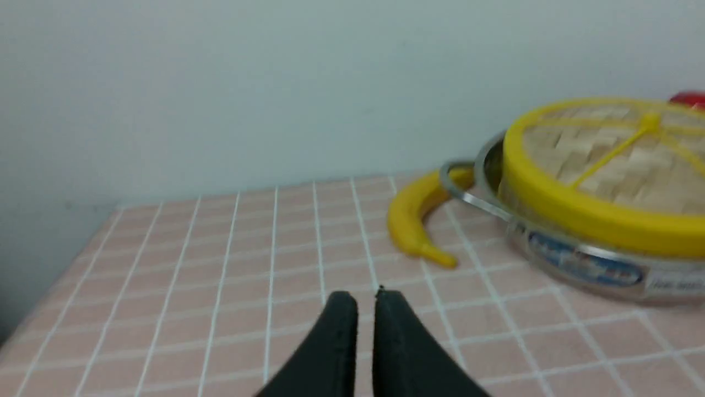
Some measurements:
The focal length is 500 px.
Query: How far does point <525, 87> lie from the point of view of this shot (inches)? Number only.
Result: 22.7
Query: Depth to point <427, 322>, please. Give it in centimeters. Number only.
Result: 39.0
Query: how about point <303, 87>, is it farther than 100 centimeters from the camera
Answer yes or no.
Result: No.
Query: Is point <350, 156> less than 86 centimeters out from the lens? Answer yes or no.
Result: Yes.
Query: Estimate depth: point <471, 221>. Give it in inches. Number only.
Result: 19.6
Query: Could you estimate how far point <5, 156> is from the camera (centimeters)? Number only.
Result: 56.8
